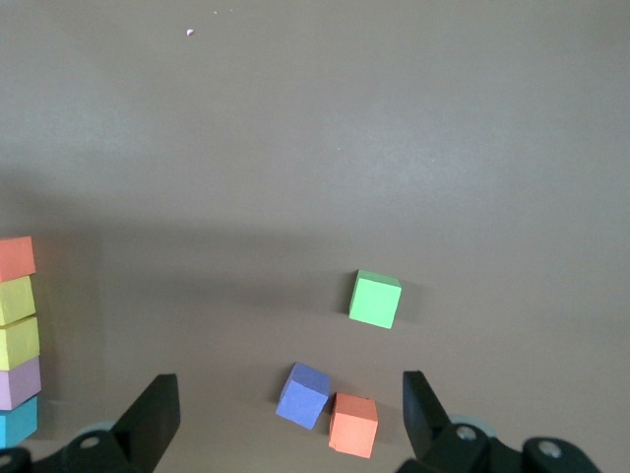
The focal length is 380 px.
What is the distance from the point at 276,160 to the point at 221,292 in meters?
0.218

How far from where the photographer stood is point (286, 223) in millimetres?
570

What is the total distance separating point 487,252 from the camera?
22.10 inches

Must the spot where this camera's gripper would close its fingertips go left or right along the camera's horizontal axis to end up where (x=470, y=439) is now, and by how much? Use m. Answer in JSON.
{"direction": "right", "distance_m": 0.051}

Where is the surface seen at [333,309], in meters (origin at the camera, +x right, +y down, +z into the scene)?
(0.024, 0.110, 0.583)

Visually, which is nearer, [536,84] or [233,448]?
[536,84]

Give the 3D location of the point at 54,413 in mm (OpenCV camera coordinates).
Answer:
(-440, 293, 632)

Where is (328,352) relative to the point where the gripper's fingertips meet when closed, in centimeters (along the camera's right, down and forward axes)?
(2.8, 11.8, 42.8)

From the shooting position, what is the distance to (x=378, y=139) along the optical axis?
54.8 cm

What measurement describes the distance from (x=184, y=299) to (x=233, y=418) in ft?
0.693

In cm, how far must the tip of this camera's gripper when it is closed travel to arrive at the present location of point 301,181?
42.2

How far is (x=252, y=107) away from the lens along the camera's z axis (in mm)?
551

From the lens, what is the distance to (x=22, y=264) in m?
0.575

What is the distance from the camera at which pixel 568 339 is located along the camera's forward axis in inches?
22.53

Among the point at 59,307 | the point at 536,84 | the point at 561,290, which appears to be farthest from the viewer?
the point at 59,307

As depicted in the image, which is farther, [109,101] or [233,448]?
[233,448]

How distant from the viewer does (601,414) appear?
58.4cm

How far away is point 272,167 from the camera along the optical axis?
1.838 ft

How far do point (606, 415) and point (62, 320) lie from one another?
34.26 inches

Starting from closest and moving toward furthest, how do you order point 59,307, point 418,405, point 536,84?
point 418,405 < point 536,84 < point 59,307

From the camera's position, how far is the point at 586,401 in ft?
1.913

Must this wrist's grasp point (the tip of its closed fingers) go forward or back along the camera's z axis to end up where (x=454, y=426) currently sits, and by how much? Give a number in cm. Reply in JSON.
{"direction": "back", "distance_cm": 5.6}

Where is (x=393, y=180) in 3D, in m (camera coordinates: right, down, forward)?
(0.111, -0.083, 0.555)

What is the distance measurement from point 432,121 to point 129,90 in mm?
444

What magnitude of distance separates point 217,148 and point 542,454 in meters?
0.542

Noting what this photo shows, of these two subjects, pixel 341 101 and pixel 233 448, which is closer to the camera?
pixel 341 101

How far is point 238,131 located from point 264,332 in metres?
0.306
